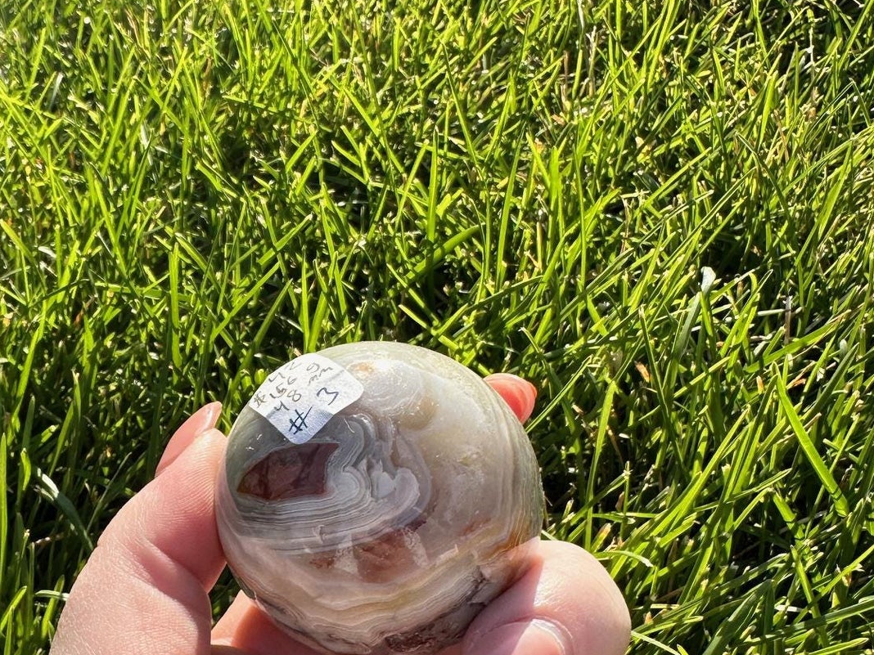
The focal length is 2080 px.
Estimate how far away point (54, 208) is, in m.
0.381
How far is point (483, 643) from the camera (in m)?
0.275
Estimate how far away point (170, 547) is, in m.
0.291
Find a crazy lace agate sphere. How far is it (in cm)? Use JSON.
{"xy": [378, 498], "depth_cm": 26.5}
